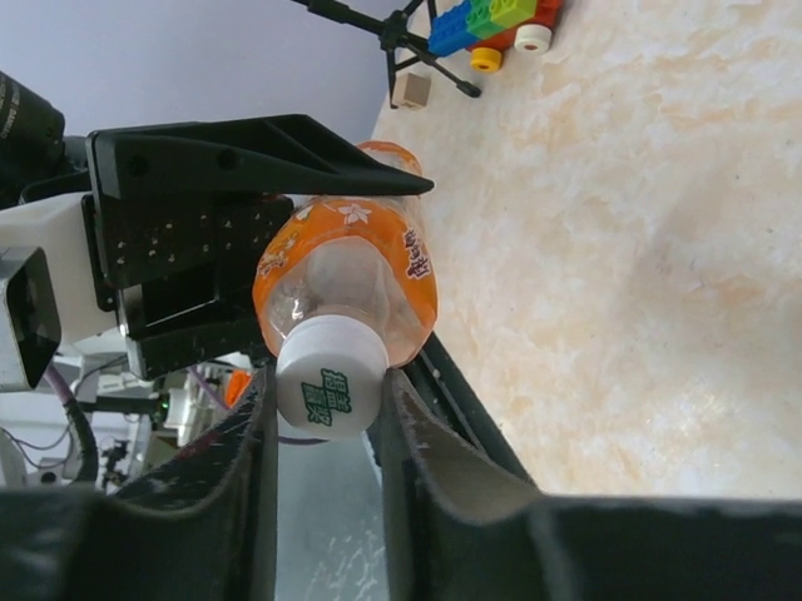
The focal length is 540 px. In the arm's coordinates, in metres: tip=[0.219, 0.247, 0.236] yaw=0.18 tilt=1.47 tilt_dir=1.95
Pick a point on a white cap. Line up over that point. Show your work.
White cap: at (333, 353)
Spot straight below the gripper: (794, 454)
Offset right in the image ≈ 0.015 m (measured in the arm's xy plane; from this camera angle, the point appears left of the landing spot)
Offset up in the image ≈ 0.000 m
Image right, in the arm's axes = (cos(yaw), sin(yaw)) = (cos(0.18), sin(0.18)) = (0.984, 0.179)
Image up, in the arm's axes = (-sin(yaw), cos(yaw)) = (-0.179, 0.984)
Move = offset right · image right + offset up · image up = 0.015 · (0.984, 0.179) + 0.000 · (-0.179, 0.984) = (0.015, 0.003) m
Goal = tip + move = (0.219, 0.247) + (0.015, 0.003) = (0.234, 0.250) m
Distance to move = √(0.015² + 0.003²) = 0.015 m
Lined up already (within 0.02 m)? 0.015 < 0.02, so yes
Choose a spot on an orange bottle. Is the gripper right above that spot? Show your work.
Orange bottle: at (345, 278)
Spot straight below the gripper: (794, 454)
Offset right in the image ≈ 0.000 m
Offset up in the image ≈ 0.033 m
Image right, in the arm's axes = (cos(yaw), sin(yaw)) = (cos(0.18), sin(0.18)) = (0.984, 0.179)
Image up, in the arm's axes = (-sin(yaw), cos(yaw)) = (-0.179, 0.984)
Move = offset right · image right + offset up · image up = 0.000 · (0.984, 0.179) + 0.033 · (-0.179, 0.984) = (-0.006, 0.032) m
Goal = tip + move = (0.219, 0.247) + (-0.006, 0.032) = (0.213, 0.279) m
Distance to move = √((-0.006)² + 0.032²) = 0.033 m
Lined up (within 0.02 m)? 0.033 ≥ 0.02, so no
